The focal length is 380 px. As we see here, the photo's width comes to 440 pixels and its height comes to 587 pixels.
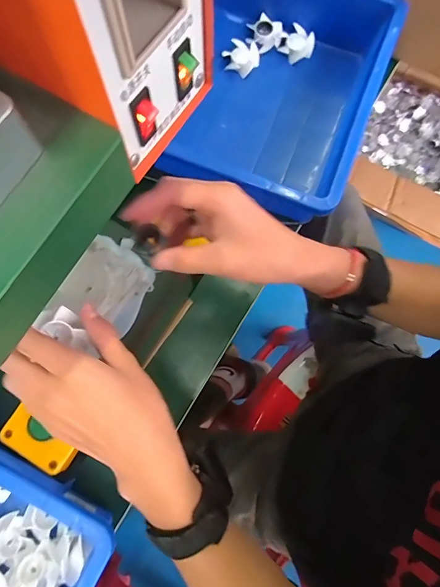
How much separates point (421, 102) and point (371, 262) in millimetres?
1131

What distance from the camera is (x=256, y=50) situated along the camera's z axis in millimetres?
502

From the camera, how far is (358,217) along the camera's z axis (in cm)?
57.4

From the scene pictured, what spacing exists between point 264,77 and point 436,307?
36.2 cm

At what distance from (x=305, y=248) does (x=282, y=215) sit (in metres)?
0.160

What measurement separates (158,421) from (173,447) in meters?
0.022

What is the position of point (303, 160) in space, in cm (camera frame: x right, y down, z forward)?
(10.7, -17.0, 48.6)

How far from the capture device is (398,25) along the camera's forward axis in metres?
0.449

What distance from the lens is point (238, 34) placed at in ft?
1.677

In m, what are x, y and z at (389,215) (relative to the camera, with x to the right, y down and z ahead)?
(0.427, -0.198, 0.959)

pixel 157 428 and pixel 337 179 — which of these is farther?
pixel 337 179

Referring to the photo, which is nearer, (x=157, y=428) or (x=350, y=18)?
(x=157, y=428)

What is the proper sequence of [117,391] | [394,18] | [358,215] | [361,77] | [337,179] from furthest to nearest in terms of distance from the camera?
1. [358,215]
2. [361,77]
3. [394,18]
4. [337,179]
5. [117,391]

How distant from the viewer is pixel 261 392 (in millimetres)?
810

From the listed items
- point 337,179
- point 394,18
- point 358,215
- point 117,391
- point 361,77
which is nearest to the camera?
point 117,391

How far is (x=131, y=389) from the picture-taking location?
0.272 metres

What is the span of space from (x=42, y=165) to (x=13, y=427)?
285 millimetres

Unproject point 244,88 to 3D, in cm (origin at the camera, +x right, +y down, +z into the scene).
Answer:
(3.2, -27.1, 50.2)

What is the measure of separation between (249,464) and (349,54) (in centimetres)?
58.0

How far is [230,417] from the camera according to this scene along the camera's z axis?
0.854 meters

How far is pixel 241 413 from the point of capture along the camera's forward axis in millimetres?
824

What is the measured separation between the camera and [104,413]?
260 millimetres

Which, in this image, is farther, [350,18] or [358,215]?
[358,215]
